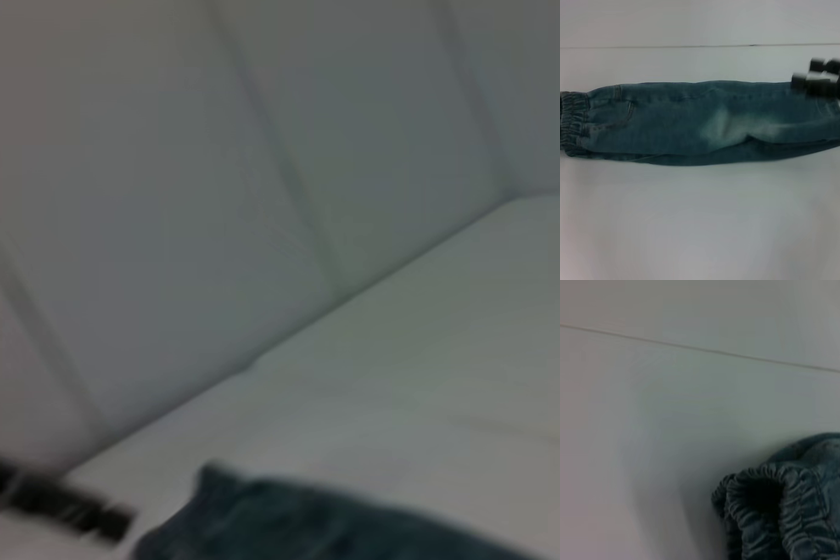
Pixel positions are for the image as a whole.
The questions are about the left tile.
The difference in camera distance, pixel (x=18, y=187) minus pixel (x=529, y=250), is -137 mm.
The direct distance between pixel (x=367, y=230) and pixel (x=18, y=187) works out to 458 mm.
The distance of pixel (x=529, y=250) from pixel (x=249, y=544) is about 582 mm.
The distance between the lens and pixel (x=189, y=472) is 734 mm.
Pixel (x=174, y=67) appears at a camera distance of 877 mm.
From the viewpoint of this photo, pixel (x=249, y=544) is 529 mm away.
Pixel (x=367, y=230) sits 1027 mm from the camera.
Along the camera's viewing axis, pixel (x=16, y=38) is 798 mm out.
